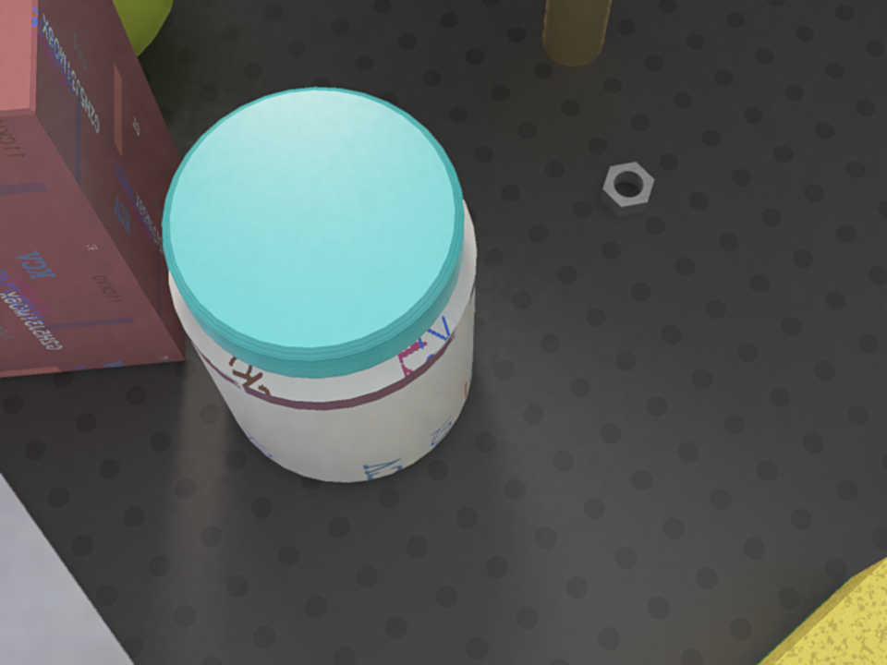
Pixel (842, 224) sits 35.1 cm from the camera.
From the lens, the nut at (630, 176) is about 35.4 cm away.
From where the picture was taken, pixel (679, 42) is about 37.3 cm away.
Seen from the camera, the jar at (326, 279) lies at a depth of 24.4 cm.
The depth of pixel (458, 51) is 37.3 cm.
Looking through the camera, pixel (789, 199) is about 35.4 cm away.
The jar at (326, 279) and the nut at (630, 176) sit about 13.7 cm from each other.
